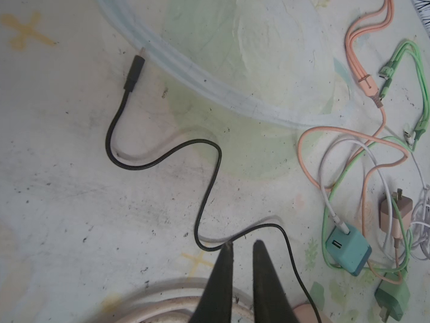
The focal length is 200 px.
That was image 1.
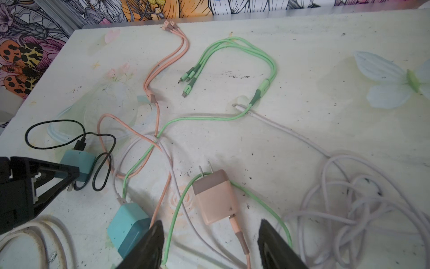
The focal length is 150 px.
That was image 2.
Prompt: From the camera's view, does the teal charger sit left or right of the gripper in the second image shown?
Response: left

